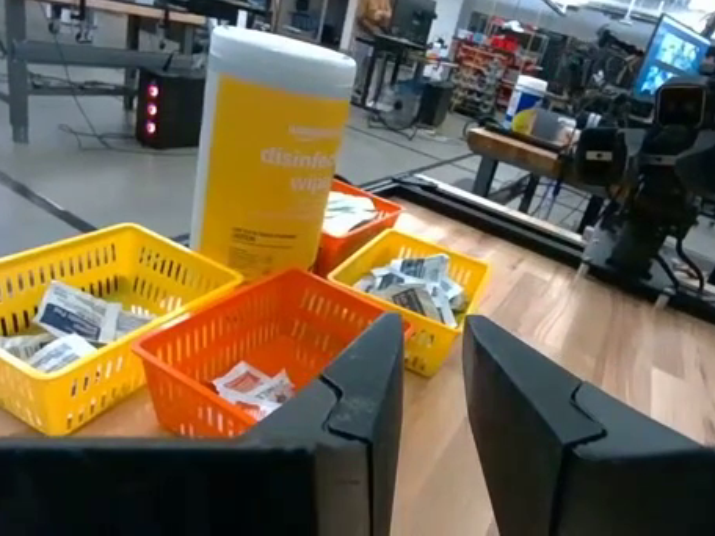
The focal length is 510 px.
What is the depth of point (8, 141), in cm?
298.1
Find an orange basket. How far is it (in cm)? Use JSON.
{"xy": [286, 323], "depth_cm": 39.9}
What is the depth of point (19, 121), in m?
3.059
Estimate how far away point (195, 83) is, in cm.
366.5
